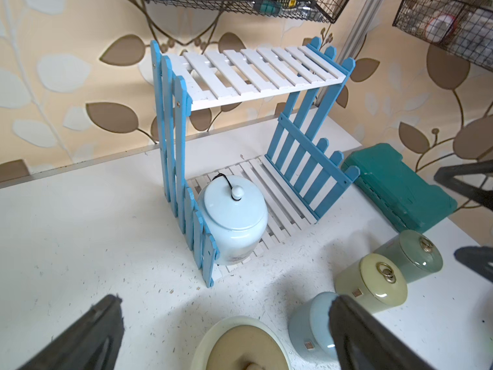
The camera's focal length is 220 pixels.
- If the robot pushed the white knob at <236, 192> sideways toward the blue-grey canister at <310, 333>, would it push to the right or left, as seen by the camera?
= right
- If the gripper moved sideways into the blue-grey canister at <310, 333>, which side of the gripper, right or left, would trail behind the contact, as the camera sees it?
= left
- In image coordinates where x increases rightward, what sign, negative or positive, does the horizontal displacement from the yellow-green canister at <373, 281> to the white knob at <236, 192> have?
= negative
- If a grasp were aimed at the exact centre of this view, on which side of the gripper would the yellow-green canister at <373, 281> be, left or right?
= right
